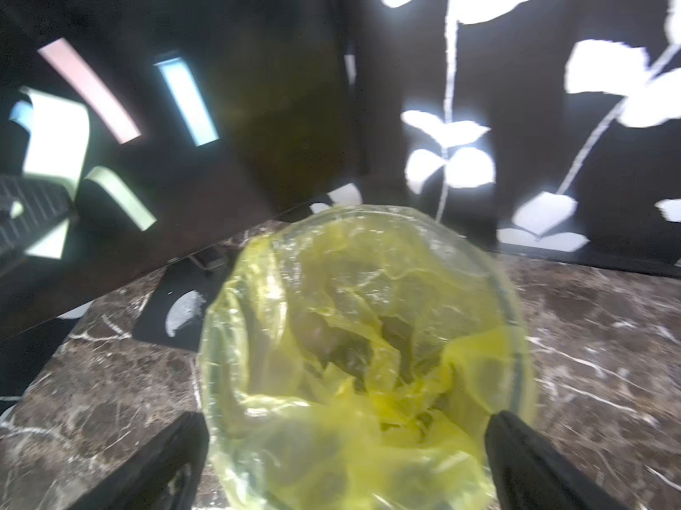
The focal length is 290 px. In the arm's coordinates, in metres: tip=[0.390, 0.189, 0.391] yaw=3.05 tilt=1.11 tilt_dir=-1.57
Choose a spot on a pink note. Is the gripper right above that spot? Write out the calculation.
Pink note: pixel (88, 89)
Where the gripper would land: (377, 459)
Gap right in the picture ≈ -0.218 m
Gap up in the picture ≈ 0.241 m
Picture right, in the arm's axes = (cos(yaw), sin(yaw)) = (cos(3.05), sin(3.05)) = (-0.996, 0.091)
Picture up, in the arm's axes = (-sin(yaw), cos(yaw)) = (-0.091, -0.996)
Move = gap right · picture right + gap up · picture up = -0.218 · (-0.996, 0.091) + 0.241 · (-0.091, -0.996) = (0.195, -0.260) m
New position = tip + move = (0.390, 0.189) + (0.195, -0.260) = (0.585, -0.071) m
Length of the move = √(0.195² + (-0.260)²) = 0.325 m
Lined up (within 0.02 m)? 0.325 ≥ 0.02, so no
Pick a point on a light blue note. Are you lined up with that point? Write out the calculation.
Light blue note: pixel (189, 99)
Where the gripper would land: (377, 459)
Gap right in the picture ≈ -0.151 m
Gap up in the picture ≈ 0.261 m
Picture right, in the arm's axes = (cos(yaw), sin(yaw)) = (cos(3.05), sin(3.05)) = (-0.996, 0.091)
Picture up, in the arm's axes = (-sin(yaw), cos(yaw)) = (-0.091, -0.996)
Move = gap right · picture right + gap up · picture up = -0.151 · (-0.996, 0.091) + 0.261 · (-0.091, -0.996) = (0.127, -0.274) m
New position = tip + move = (0.390, 0.189) + (0.127, -0.274) = (0.517, -0.085) m
Length of the move = √(0.127² + (-0.274)²) = 0.302 m
Lined up (within 0.02 m)? 0.302 ≥ 0.02, so no
